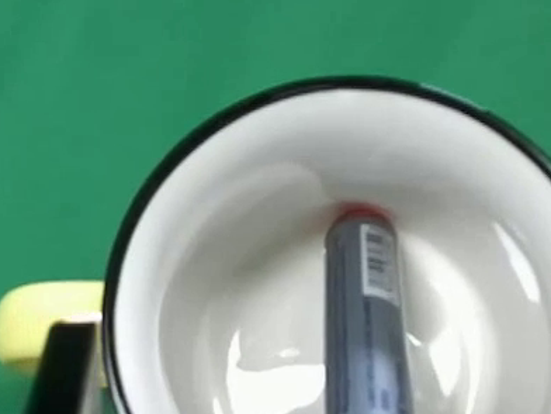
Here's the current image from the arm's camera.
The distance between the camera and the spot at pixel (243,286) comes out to 22.2 centimeters.
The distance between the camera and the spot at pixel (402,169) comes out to 21.5 centimeters.
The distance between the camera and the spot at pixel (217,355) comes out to 21.4 centimeters.
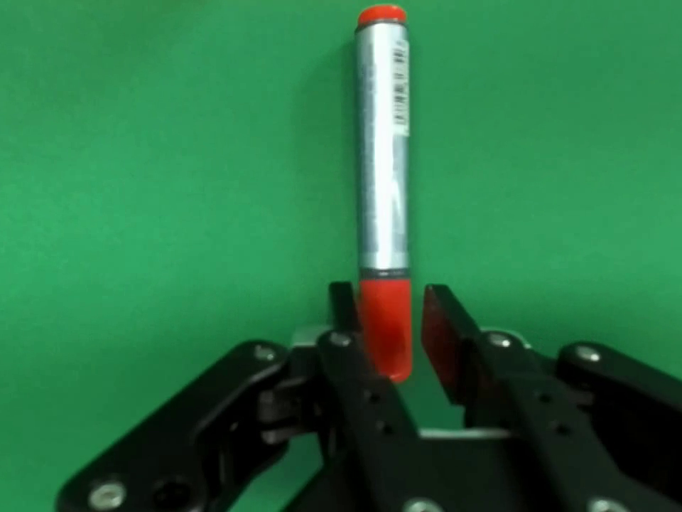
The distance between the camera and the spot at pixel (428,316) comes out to 16.9 centimeters.
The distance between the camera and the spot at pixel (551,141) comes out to 20.1 centimeters.
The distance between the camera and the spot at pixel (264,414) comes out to 11.6 centimeters.
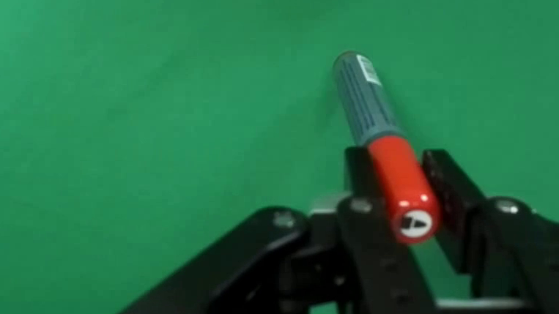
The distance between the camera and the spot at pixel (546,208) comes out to 23.6 centimeters.
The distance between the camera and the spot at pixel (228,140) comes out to 28.1 centimeters.
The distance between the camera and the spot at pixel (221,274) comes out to 10.3 centimeters.
